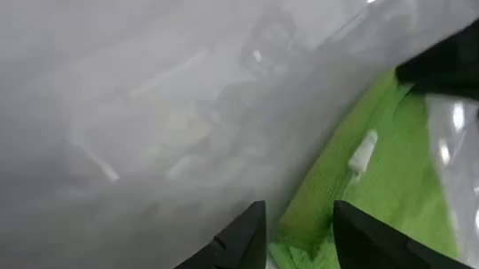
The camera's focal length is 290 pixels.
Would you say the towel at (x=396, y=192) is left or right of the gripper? right
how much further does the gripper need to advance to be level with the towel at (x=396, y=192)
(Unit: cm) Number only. 5.2
